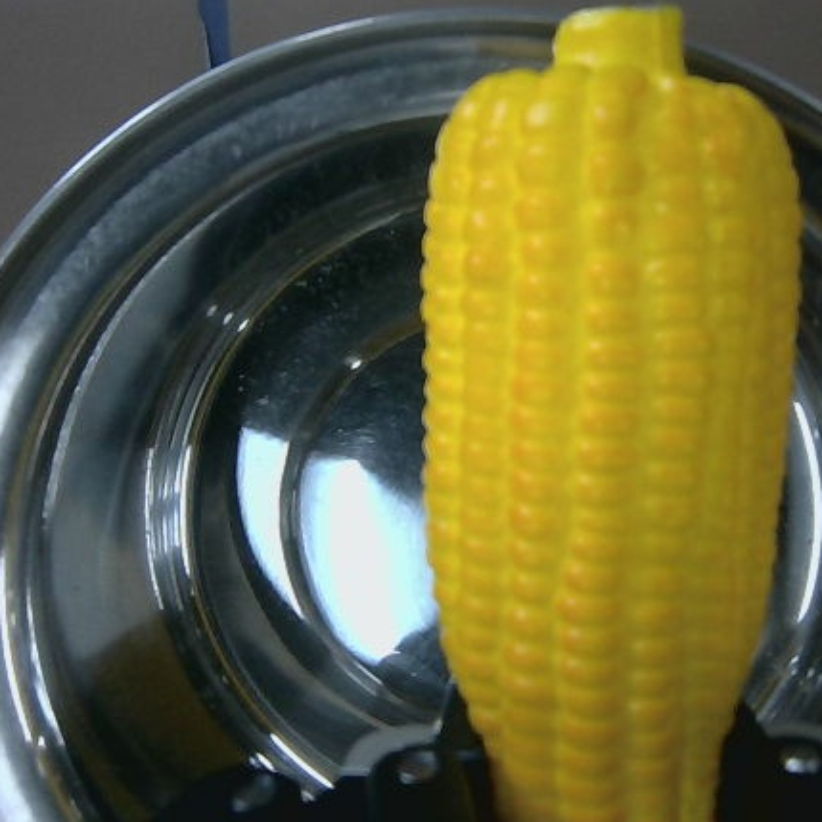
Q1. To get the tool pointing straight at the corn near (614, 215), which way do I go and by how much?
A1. 0.0 inches right, then 3.2 inches up

